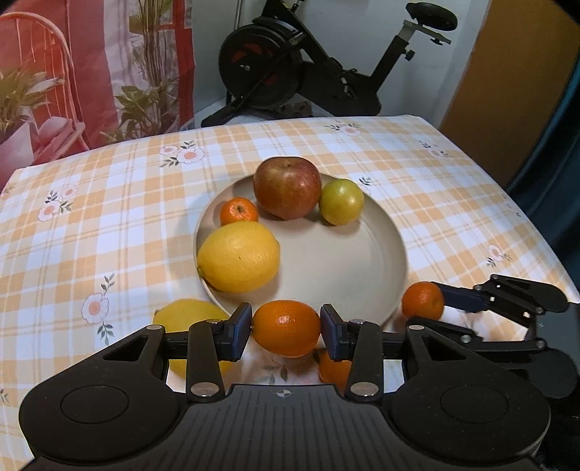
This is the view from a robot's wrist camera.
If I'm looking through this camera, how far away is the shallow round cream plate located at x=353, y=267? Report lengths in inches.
10.0 inches
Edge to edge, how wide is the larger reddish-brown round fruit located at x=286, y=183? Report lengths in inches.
2.5 inches
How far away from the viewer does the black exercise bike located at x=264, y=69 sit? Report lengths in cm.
109.6 centimeters
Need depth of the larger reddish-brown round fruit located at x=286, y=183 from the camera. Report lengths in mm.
237 millimeters
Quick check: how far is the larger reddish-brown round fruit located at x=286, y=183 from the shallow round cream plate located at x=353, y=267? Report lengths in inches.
4.0 inches
